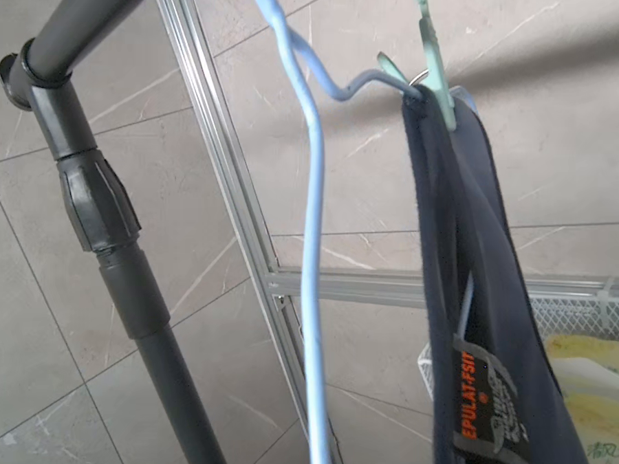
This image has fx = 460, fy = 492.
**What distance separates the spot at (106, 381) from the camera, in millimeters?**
577 mm.

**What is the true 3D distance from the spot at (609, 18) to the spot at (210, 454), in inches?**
15.6 in.

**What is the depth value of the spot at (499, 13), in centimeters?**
37.4 cm.

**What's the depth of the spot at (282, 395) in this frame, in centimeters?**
75.6 cm.

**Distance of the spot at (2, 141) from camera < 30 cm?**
No.

